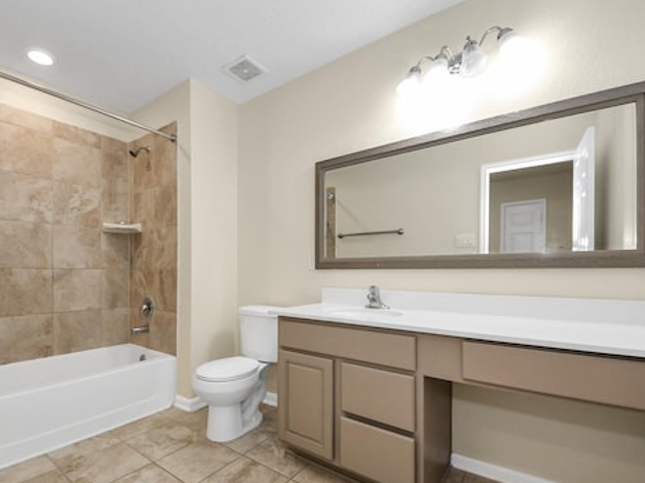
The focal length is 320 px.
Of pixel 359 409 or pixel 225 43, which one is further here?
pixel 225 43

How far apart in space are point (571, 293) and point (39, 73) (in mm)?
3341

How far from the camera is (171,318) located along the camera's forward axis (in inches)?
88.9

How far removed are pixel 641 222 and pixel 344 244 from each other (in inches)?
49.9

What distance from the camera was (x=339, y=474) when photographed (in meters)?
1.50

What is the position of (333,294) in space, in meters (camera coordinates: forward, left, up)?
(2.05, -0.05, -0.34)

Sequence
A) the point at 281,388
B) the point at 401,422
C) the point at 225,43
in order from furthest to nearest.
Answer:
1. the point at 225,43
2. the point at 281,388
3. the point at 401,422

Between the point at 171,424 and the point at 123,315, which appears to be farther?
the point at 123,315

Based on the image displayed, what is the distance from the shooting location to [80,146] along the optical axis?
2353mm

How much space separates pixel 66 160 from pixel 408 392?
2762 mm

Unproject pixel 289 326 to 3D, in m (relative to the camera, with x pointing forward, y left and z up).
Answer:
(1.64, 0.19, -0.44)

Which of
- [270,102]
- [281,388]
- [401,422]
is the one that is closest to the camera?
[401,422]

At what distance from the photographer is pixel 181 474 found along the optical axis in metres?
1.44

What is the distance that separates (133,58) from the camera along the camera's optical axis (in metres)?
2.01

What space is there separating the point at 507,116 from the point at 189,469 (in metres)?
2.27

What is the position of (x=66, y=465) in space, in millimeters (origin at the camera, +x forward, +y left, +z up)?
(1425, 1298, -1138)

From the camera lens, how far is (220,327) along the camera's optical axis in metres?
2.37

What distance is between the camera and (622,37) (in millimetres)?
1473

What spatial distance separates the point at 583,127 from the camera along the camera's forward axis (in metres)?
1.53

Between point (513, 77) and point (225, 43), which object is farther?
point (225, 43)

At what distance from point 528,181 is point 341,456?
1510 mm

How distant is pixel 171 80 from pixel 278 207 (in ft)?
3.94

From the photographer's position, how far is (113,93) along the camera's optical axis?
93.7 inches
